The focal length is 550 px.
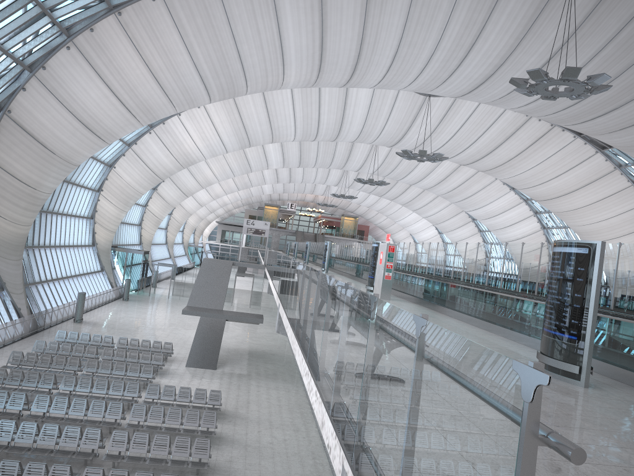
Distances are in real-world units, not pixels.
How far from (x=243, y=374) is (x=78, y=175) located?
20.5m

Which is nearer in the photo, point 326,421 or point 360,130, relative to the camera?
point 326,421

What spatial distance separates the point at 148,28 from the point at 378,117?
24.5 m

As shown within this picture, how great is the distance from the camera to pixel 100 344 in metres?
26.7

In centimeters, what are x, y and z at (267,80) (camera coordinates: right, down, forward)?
(-273, -872, 3049)

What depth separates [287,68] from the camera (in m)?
29.3

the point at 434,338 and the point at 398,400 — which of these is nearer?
the point at 434,338

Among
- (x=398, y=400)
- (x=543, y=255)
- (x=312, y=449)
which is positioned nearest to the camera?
(x=398, y=400)

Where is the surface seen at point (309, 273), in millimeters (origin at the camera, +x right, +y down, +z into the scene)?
(-103, 465, 7293)

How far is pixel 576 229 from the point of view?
53.5 meters

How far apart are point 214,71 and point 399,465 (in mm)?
27650

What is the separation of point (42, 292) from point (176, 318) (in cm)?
971

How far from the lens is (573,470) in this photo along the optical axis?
3.84 metres

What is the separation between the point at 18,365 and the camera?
70.6ft

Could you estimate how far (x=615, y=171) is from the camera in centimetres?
4556

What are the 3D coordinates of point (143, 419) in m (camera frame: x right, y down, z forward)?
(-5.27, 5.51, 16.65)

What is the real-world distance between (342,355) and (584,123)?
35157mm

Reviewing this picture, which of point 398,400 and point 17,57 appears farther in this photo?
point 17,57

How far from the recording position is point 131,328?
111 ft

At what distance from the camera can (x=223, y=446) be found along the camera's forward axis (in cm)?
1666

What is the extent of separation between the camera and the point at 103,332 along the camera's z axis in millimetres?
31495

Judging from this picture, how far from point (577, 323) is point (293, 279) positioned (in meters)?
4.70

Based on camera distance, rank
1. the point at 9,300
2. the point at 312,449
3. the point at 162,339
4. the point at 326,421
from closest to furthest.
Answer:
the point at 326,421
the point at 312,449
the point at 9,300
the point at 162,339
